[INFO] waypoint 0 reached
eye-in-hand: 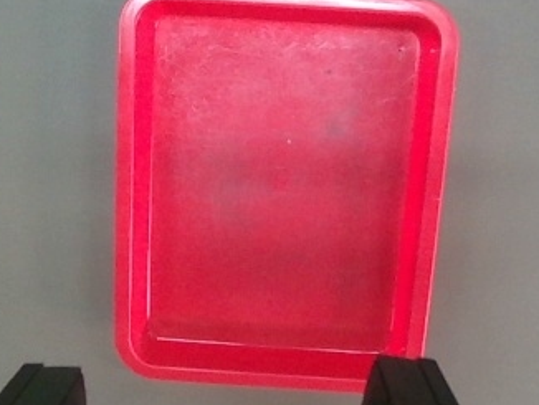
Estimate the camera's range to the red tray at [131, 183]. about 20.7 in
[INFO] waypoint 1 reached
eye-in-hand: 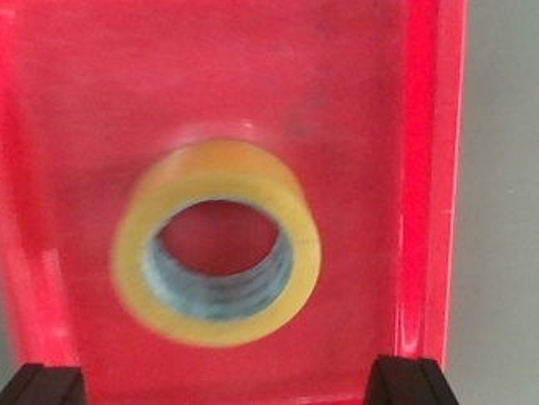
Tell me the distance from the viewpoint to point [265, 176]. about 13.4 in
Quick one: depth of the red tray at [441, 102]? about 13.7 in
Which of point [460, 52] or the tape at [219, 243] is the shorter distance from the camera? point [460, 52]
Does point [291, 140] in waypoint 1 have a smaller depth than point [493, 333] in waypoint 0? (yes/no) yes
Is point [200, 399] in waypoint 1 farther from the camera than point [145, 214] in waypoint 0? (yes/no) no
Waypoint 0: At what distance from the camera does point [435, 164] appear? about 20.3 in
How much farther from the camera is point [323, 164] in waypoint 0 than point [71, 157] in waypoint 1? 6.7 in
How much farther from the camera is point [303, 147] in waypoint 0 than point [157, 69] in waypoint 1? 7.3 in
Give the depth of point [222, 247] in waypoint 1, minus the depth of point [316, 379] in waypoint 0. -6.2 in
